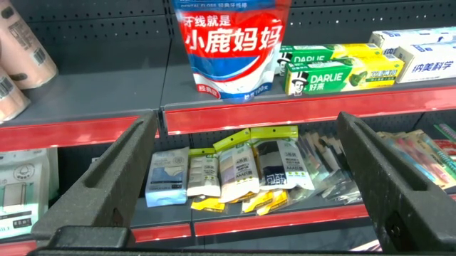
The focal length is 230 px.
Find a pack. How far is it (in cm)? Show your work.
Location: (233, 149)
Opposite edges: (229, 136), (240, 196)
Size in the image = sqrt((240 - 229)^2 + (196 - 136)^2) = 61 px
True size ≈ 21.4 cm
Distance = focal length * true size / size in the image = 230 * 21.4 / 61 = 80.7 cm
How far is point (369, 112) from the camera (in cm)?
41.5
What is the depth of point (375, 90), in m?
0.391
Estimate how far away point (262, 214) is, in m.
0.854
